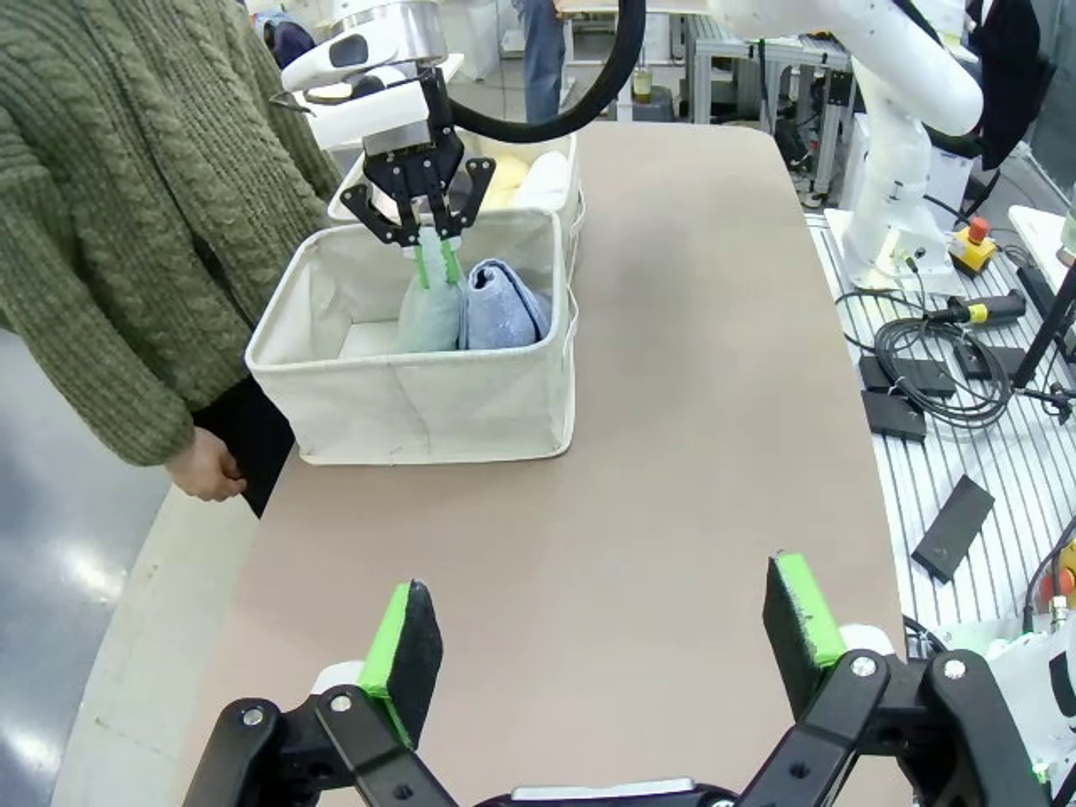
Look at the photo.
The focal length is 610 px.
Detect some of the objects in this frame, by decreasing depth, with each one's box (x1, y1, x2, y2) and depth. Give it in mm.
- coiled black cable: [874, 318, 1012, 429], 827 mm
- white fabric basket: [328, 129, 585, 274], 702 mm
- white fabric basket: [247, 210, 577, 464], 657 mm
- blue rolled towel: [461, 259, 551, 350], 483 mm

